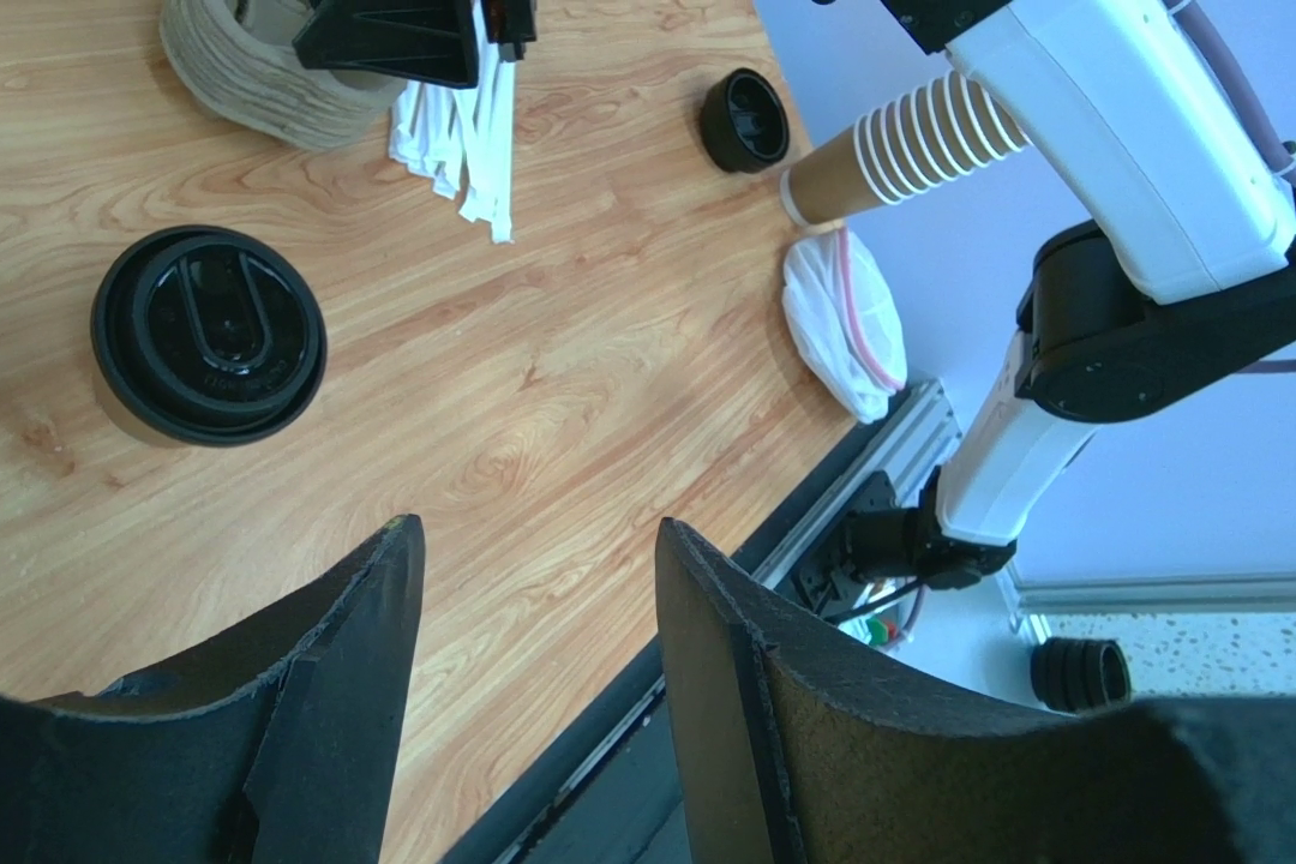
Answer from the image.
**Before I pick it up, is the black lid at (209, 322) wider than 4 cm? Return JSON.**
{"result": true}

